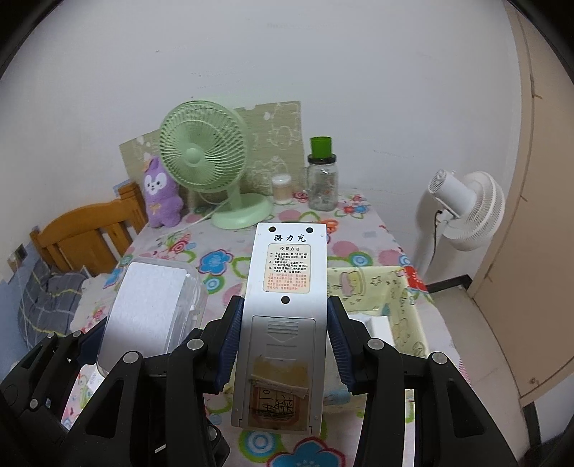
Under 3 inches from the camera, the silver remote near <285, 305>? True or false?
False
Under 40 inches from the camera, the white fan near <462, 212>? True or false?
True
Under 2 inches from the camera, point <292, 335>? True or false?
False
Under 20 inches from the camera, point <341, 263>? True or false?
True
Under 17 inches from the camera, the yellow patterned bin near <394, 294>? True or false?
True
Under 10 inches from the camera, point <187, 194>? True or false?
False
